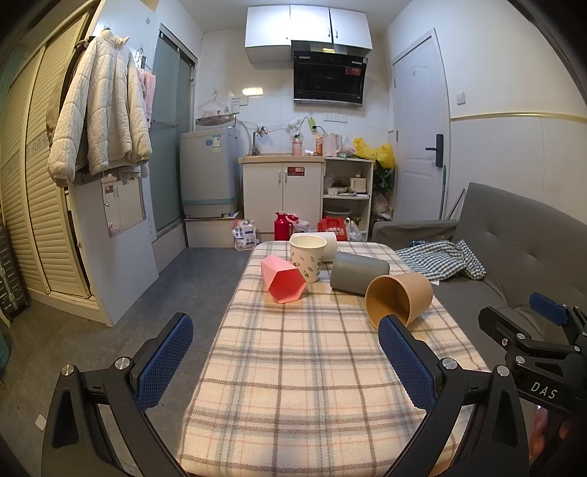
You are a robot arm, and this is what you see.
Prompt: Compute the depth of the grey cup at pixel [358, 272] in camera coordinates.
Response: It's about 0.379 m away.

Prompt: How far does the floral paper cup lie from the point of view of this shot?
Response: Roughly 0.417 m from the viewpoint.

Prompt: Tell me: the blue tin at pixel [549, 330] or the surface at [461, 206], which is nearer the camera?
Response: No blue tin in view, so I can't say.

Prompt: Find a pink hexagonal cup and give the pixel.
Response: [283, 279]

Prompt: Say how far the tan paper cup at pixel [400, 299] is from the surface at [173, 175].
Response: I get 1.966 m.

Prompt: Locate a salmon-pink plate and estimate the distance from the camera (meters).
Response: I can't find the salmon-pink plate in this picture.

